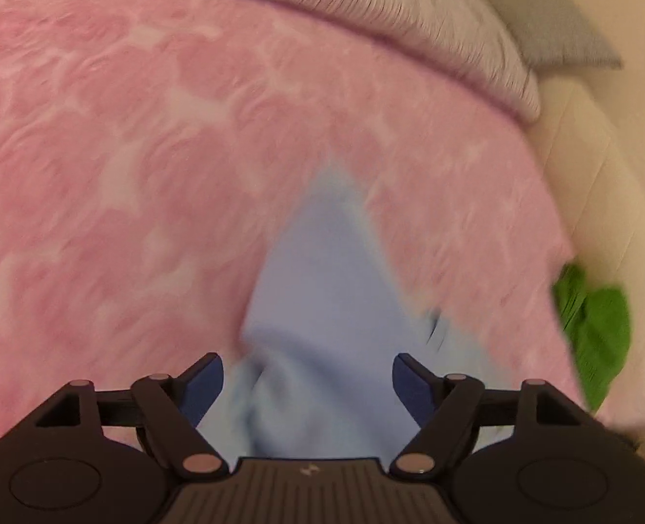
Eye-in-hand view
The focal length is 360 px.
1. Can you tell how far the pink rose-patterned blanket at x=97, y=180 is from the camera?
24.8 centimetres
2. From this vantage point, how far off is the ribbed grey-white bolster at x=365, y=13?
53.4 centimetres
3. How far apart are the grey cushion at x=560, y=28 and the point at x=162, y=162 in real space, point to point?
114.5 centimetres
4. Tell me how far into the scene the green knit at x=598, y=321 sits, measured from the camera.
60.8 centimetres
